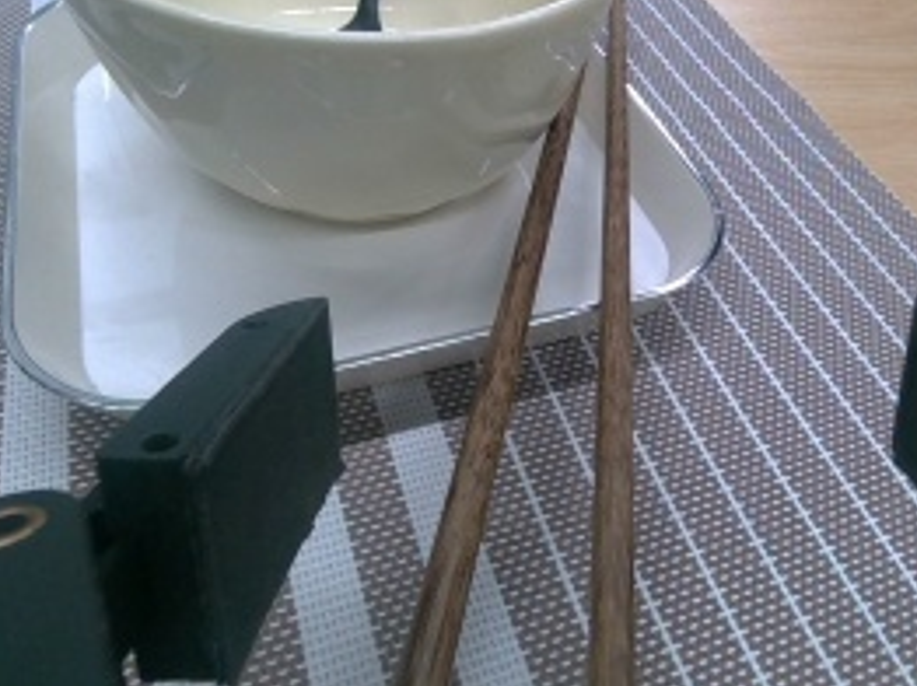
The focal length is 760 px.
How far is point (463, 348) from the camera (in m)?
0.151
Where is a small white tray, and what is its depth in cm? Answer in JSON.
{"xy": [145, 253], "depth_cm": 17.0}
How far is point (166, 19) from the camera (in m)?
0.121
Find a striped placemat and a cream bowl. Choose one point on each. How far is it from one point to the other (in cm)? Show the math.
Striped placemat: at (820, 607), depth: about 14.0 cm
Cream bowl: at (351, 127), depth: about 13.9 cm
Gap across the image: about 12.4 cm
Depth gap = 14.0 - 13.9 = 0.1 cm
Distance = sqrt(gap across the image^2 + depth gap^2) = sqrt(12.4^2 + 0.1^2) = 12.4 cm
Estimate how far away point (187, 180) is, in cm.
18.7
